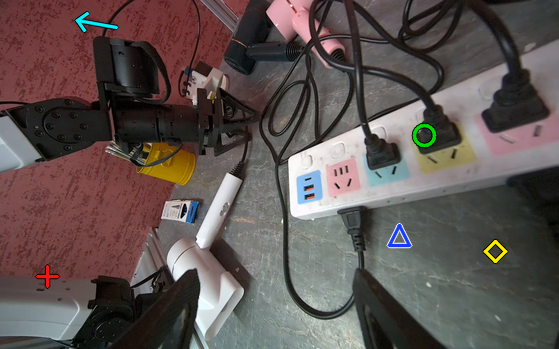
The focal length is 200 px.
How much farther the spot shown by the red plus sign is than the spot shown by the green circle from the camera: 36.4 cm.
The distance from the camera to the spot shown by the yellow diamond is 14.3 cm.
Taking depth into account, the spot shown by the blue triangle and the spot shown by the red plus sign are 81.5 cm apart.
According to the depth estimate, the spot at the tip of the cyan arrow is 46.6 cm from the camera.
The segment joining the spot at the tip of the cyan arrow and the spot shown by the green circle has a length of 73.7 cm.
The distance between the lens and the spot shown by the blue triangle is 18.5 cm.
